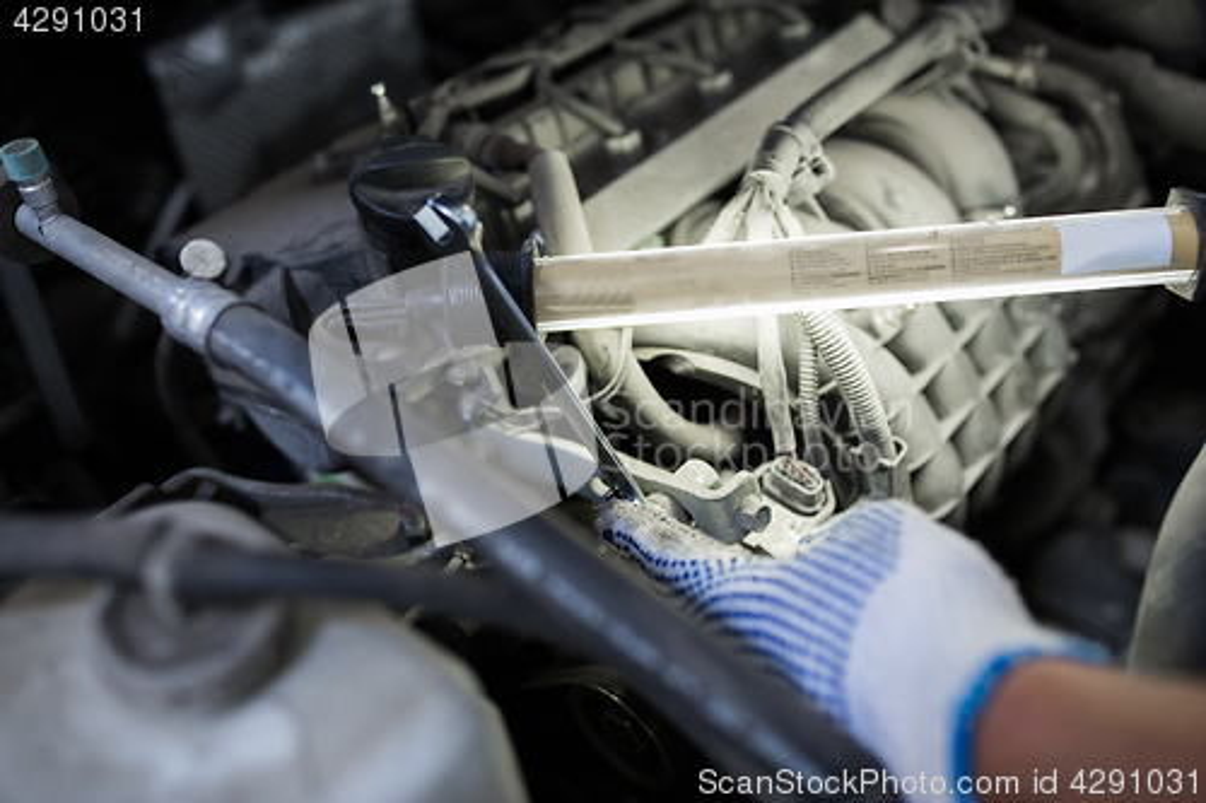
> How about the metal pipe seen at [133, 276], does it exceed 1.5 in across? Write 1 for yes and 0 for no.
0
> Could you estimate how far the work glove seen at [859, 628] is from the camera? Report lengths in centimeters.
41.6 cm
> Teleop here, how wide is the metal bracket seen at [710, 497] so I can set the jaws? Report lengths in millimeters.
25 mm
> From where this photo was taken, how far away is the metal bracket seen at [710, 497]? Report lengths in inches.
21.9 in
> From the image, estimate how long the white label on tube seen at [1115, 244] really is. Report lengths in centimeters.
4.6 cm
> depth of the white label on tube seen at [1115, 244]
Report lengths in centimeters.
50.8 cm
